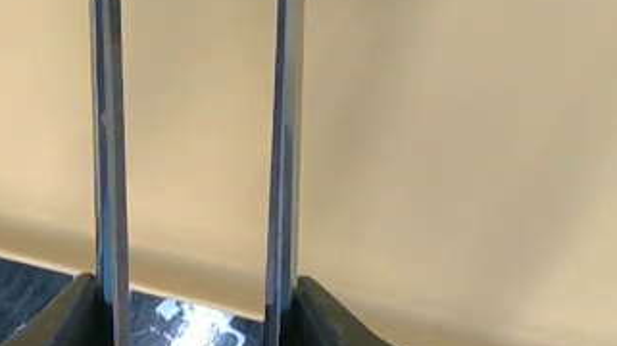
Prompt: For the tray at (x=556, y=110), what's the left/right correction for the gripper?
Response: My estimate is 11 cm to the right.

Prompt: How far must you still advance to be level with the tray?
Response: Roughly 8 cm.

